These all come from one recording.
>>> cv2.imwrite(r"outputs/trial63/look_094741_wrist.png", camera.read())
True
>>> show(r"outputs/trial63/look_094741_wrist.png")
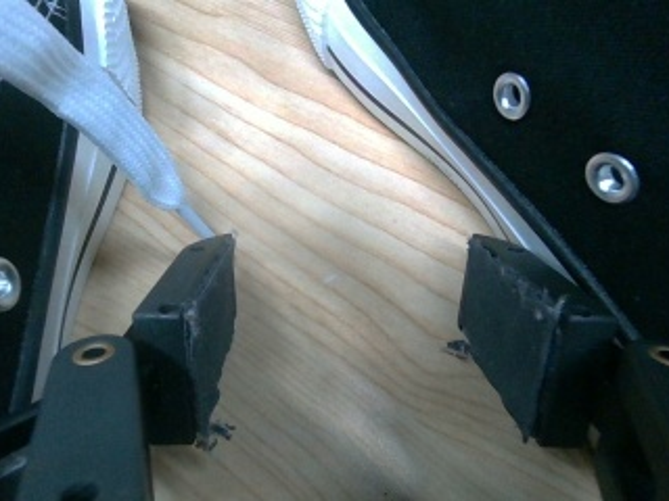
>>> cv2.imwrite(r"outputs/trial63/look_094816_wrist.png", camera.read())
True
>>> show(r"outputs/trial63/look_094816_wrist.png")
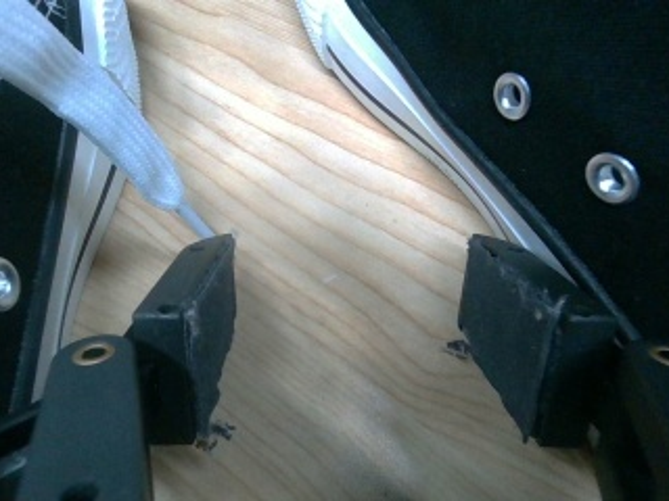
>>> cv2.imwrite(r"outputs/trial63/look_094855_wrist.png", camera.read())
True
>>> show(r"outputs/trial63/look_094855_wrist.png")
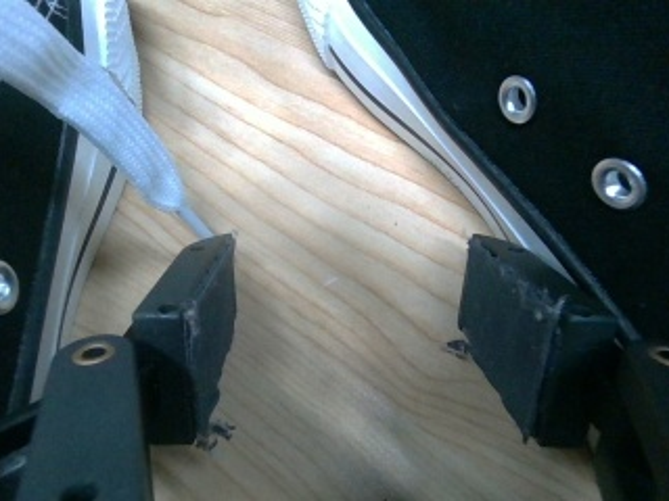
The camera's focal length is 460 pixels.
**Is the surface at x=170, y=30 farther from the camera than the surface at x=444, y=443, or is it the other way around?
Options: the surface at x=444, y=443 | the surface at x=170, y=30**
the surface at x=170, y=30

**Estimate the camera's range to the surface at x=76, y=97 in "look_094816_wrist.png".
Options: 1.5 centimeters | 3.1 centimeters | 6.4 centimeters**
6.4 centimeters

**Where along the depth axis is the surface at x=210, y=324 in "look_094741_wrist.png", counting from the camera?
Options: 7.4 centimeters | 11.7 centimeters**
7.4 centimeters

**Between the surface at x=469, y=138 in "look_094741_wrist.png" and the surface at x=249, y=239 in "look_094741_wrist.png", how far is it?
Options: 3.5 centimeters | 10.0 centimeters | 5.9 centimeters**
5.9 centimeters

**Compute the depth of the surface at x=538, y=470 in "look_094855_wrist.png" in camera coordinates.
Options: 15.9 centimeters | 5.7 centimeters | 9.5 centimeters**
9.5 centimeters

